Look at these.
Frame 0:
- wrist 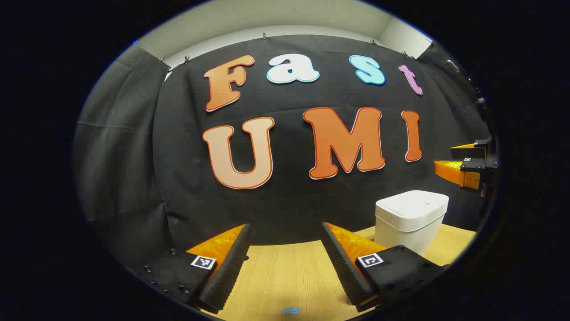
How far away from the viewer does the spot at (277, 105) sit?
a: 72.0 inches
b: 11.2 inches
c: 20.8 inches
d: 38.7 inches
c

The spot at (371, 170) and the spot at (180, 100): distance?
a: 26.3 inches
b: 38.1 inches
b

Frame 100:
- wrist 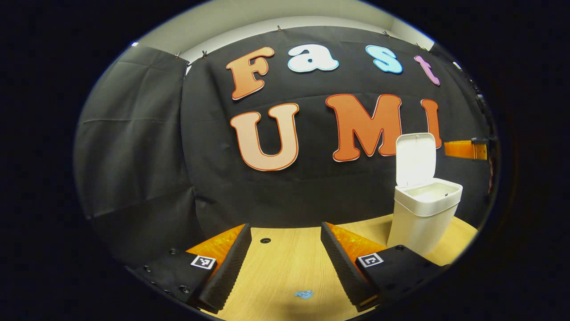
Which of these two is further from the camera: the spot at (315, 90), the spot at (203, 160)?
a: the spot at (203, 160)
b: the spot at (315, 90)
a

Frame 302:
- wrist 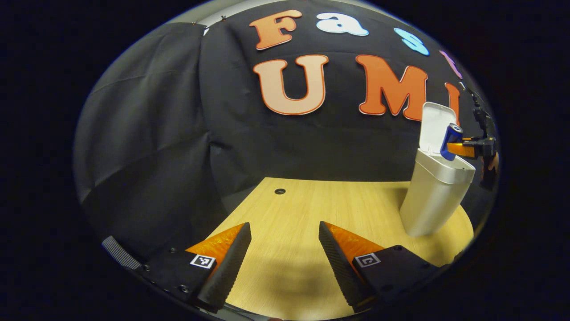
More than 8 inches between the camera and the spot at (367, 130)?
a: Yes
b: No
a

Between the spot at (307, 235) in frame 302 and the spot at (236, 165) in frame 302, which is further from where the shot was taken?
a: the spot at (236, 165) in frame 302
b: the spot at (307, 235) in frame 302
a

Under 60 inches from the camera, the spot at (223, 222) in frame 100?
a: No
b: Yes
b

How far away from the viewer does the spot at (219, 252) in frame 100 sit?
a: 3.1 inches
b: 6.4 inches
a

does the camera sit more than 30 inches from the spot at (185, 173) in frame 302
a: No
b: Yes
a

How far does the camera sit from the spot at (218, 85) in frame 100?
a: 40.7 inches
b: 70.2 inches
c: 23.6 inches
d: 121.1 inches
c

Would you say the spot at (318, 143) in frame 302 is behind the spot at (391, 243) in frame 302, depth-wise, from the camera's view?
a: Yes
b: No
a

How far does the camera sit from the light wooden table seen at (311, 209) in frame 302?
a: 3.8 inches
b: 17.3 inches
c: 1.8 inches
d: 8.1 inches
b

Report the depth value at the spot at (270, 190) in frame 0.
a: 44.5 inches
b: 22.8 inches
b

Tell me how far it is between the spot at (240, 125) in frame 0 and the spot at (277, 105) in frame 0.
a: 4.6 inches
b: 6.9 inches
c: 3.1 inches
b

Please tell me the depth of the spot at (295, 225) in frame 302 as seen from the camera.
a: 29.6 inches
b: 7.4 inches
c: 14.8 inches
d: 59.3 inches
c

